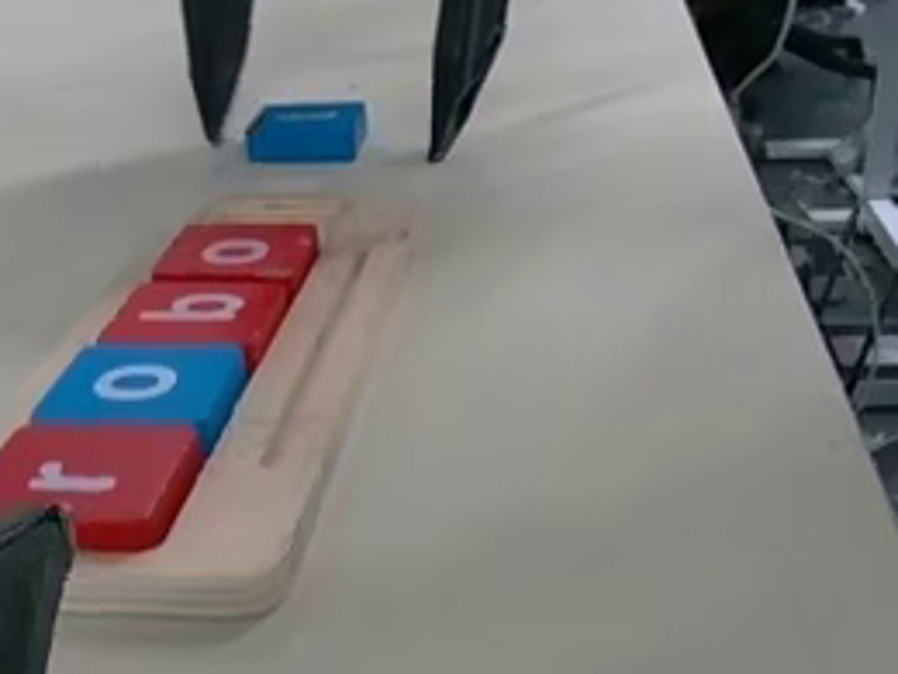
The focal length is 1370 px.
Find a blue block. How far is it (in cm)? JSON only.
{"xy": [112, 381], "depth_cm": 22.7}
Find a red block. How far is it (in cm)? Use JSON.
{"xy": [122, 482], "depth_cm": 19.8}
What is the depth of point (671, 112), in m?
0.38
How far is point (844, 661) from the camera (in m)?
0.17
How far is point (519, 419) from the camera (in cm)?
23.0
